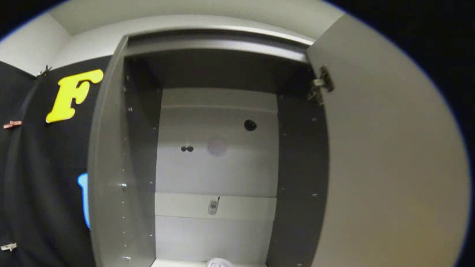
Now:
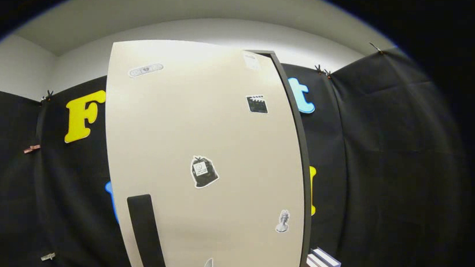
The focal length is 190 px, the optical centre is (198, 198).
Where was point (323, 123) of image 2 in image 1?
hidden
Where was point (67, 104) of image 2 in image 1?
[60, 81]
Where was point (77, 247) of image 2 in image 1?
[39, 241]
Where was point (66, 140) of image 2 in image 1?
[48, 119]
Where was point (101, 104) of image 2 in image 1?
[95, 84]
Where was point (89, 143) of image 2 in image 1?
[71, 126]
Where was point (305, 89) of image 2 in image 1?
hidden
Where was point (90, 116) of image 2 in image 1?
[79, 95]
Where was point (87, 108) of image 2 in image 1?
[78, 86]
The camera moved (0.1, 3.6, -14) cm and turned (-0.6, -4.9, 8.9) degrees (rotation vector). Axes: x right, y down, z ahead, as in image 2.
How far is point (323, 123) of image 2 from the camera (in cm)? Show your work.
In image 1: hidden, so can't triangulate
Depth by eye ≈ 82.2 cm
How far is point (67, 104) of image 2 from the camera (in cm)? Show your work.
In image 1: (60, 81)
Lens distortion: too large to triangulate
Depth by eye ≈ 78.8 cm
